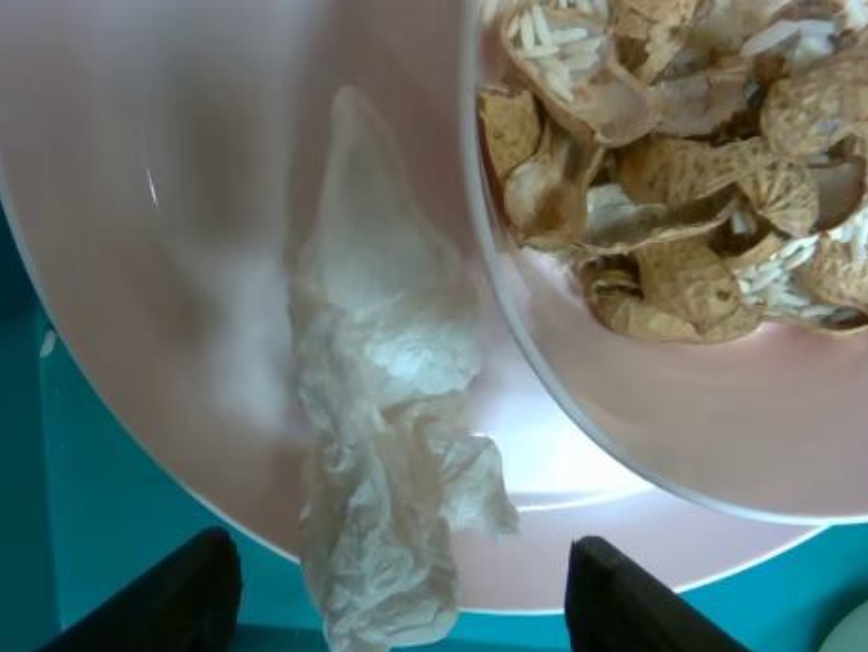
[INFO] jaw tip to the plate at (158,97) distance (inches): 3.2
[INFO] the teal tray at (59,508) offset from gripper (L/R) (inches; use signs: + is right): -2.9
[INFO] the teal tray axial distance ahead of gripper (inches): 1.2
